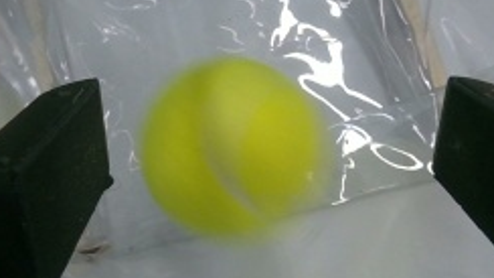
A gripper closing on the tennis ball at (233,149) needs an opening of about 4.5in.
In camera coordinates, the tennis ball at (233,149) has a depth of 10.9in.
